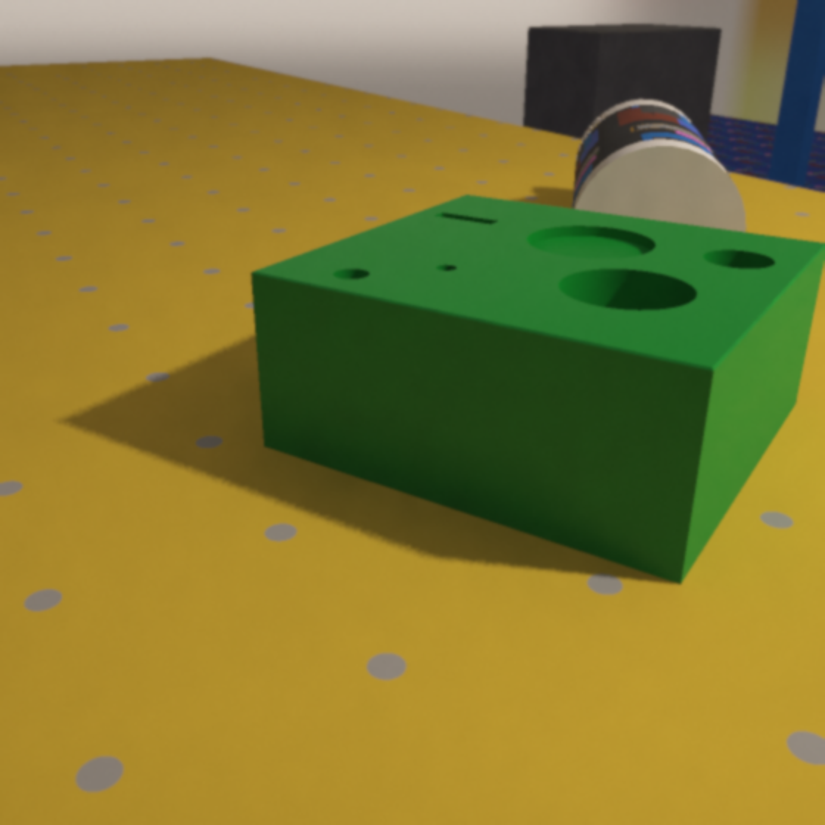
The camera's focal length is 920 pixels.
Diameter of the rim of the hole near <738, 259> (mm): 19 mm
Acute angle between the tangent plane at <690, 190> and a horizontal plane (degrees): 90°
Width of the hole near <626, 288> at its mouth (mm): 33 mm
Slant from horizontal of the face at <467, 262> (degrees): 0°
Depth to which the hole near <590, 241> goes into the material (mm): 3 mm
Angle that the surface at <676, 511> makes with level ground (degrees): 90°
